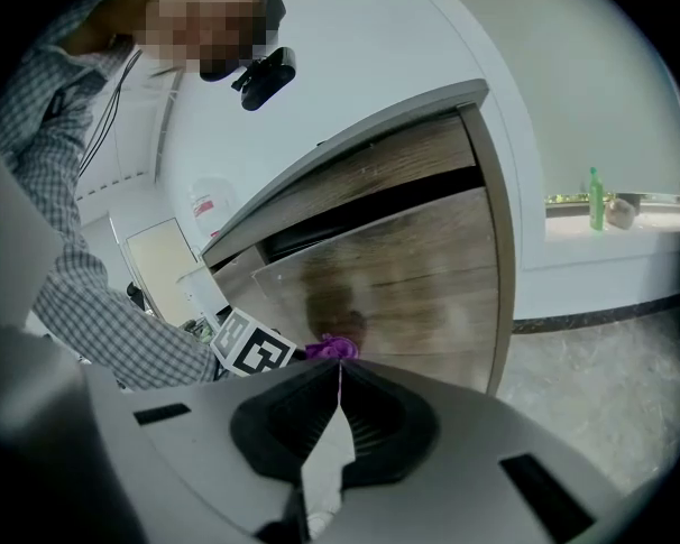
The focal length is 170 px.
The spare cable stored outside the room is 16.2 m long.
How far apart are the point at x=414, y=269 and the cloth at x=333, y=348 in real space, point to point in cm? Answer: Just about 17.9 cm.
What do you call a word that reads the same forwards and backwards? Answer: A palindrome
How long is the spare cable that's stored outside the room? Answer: The spare cable is 16.2 m long.
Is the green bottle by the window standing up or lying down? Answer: Standing upright
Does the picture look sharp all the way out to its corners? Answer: No, the wide-angle view is distorted and fades to dark, blurry corners.
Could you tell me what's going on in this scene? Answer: A wide-angle camera looks out over a gripper toward a piece of wood-grain furniture in a white-walled room. A person in a checked shirt, with their face pixelated, is on the left, and something purple sits near the gripper's tip. On the right, a green bottle and a roundish object rest on a ledge above a grey marbled floor.
